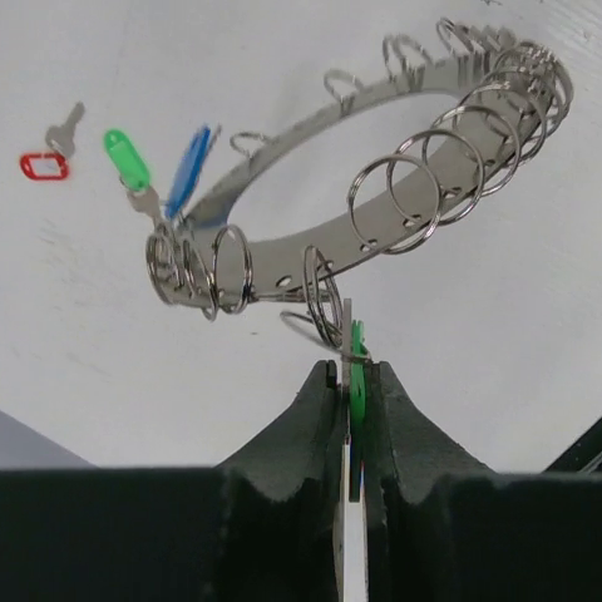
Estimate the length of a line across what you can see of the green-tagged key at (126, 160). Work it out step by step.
Physical size ~ 5.0 cm
Edge pixels: (108, 131), (144, 190)
Apparent size = sqrt((144 - 108)**2 + (190 - 131)**2) = 69 px
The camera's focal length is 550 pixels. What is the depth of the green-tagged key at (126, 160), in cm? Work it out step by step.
Depth = focal length * physical size / apparent size = 550 * 5.0 / 69 = 39.9 cm
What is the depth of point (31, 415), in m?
0.621
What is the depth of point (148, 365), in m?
0.526
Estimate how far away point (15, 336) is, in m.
0.561
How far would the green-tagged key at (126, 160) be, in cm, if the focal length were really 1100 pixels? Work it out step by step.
Depth = focal length * physical size / apparent size = 1100 * 5.0 / 69 = 79.7 cm
